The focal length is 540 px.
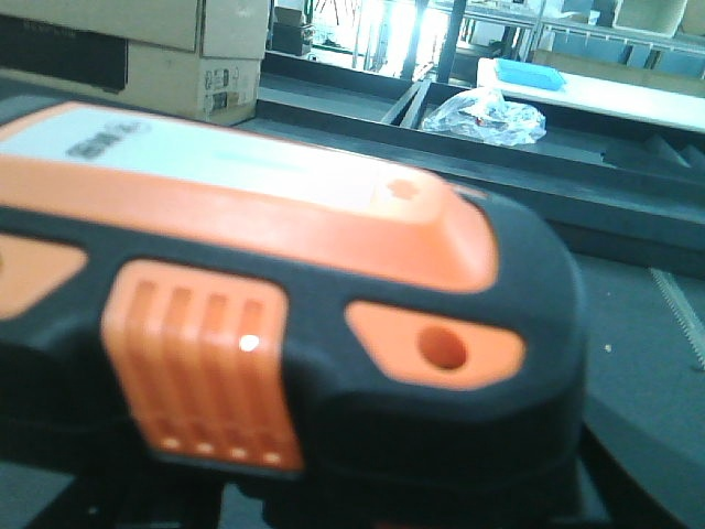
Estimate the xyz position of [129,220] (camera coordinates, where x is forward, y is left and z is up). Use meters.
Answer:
(0.066, 0.026, 0.003)

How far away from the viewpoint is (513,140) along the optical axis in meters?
1.35

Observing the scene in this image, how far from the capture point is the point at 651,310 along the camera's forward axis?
64.8cm

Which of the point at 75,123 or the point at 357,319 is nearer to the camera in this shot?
the point at 357,319

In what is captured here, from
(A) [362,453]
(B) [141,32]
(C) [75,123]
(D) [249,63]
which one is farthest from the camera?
(D) [249,63]

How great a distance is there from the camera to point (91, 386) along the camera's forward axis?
6.1 cm

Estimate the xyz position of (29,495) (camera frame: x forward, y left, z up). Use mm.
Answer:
(354, 207, -160)

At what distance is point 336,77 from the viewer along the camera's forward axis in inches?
65.14

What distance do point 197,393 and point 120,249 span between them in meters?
0.02

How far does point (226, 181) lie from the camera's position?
0.08m

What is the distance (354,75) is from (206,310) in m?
1.65

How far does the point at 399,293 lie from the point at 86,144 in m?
0.05

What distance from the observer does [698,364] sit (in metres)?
0.57

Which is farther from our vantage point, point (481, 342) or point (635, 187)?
point (635, 187)

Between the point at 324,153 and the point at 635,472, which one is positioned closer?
the point at 635,472

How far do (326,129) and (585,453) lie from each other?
38.65 inches

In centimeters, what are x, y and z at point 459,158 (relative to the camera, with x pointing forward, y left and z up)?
(98.9, -19.7, 16.0)

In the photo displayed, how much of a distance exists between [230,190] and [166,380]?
27 millimetres

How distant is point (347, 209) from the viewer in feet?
0.24

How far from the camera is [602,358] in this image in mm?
553

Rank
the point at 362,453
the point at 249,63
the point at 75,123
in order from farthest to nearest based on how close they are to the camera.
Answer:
the point at 249,63, the point at 75,123, the point at 362,453

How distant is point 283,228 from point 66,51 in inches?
34.99

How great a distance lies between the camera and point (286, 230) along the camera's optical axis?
0.225ft
